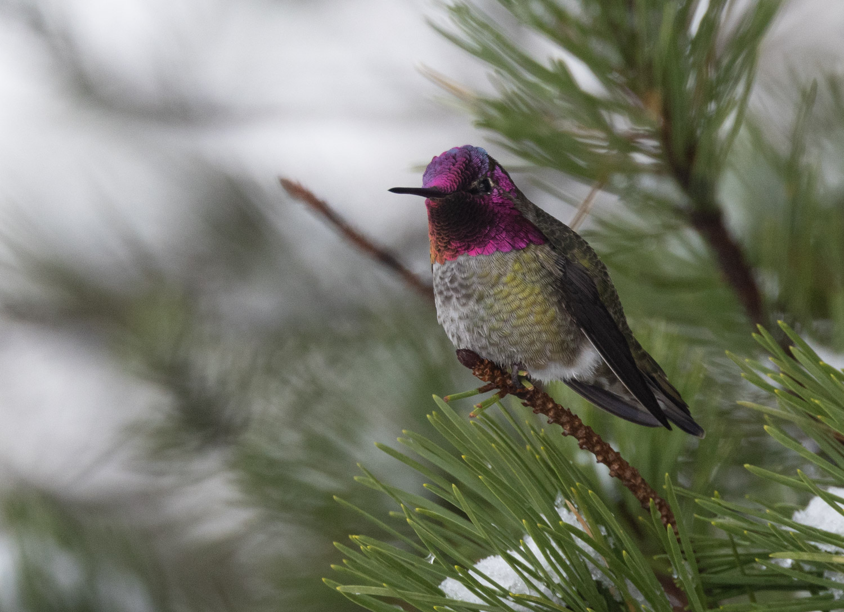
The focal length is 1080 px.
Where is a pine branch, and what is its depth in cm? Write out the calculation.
Position in the image: (570, 430)
Edge pixels: (458, 349), (676, 521)
Apparent size = √((676 − 458)² + (521 − 349)²) = 278 px
Real size ≈ 5.2 cm
Depth = focal length × real size ÷ apparent size = 1080 × 5.2 ÷ 278 = 20.2 cm
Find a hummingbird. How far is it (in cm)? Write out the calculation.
Position in the image: (533, 292)
Edge pixels: (425, 170), (700, 436)
Apparent size = √((700 − 425)² + (436 − 170)²) = 383 px
Real size ≈ 8.9 cm
Depth = focal length × real size ÷ apparent size = 1080 × 8.9 ÷ 383 = 25.1 cm
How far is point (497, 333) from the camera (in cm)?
25.3
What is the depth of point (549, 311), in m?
0.252
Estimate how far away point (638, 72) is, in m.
0.256
